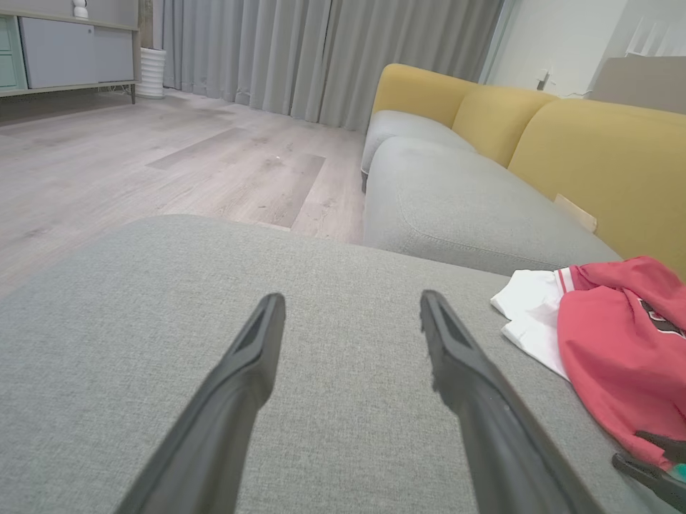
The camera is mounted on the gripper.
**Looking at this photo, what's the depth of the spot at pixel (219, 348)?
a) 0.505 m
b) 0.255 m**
b) 0.255 m

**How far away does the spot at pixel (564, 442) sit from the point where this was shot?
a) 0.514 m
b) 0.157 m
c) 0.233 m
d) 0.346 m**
c) 0.233 m

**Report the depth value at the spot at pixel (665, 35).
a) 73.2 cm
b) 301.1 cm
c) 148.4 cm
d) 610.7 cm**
c) 148.4 cm

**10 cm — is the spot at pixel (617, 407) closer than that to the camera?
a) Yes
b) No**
b) No

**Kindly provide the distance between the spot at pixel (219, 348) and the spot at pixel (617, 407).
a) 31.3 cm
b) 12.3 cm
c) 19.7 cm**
a) 31.3 cm

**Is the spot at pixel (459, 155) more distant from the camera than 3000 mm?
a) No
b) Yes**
a) No

